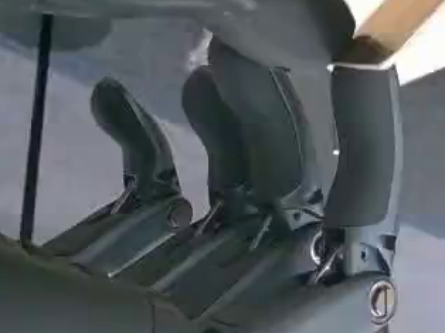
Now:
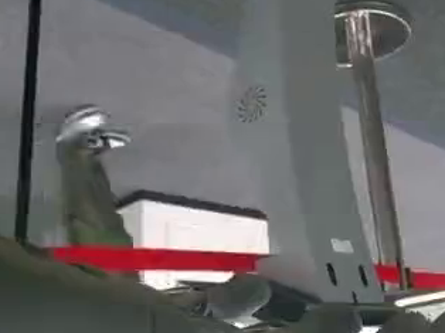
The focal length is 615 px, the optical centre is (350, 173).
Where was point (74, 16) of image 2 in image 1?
[70, 101]
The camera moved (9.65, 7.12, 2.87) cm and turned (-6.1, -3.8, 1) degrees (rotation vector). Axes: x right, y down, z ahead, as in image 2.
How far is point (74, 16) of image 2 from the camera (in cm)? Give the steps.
In image 1: (70, 101)
Lens distortion: small
Corrected for the turn = (70, 101) rotated by (6.1, 3.8, -1) degrees = (112, 41)
Disparity in x = 112 − 74 = 38 px
Pixels from centre = 112 − 350 = -238 px
Depth = (focal length × move right − pixels from centre × move ahead) ÷ disparity = (615 × 9.65 − (-238) × 2.87) ÷ 38 = (5934.75 − (-683.06)) ÷ 38 = 6617.81 ÷ 38 = 174.2 cm
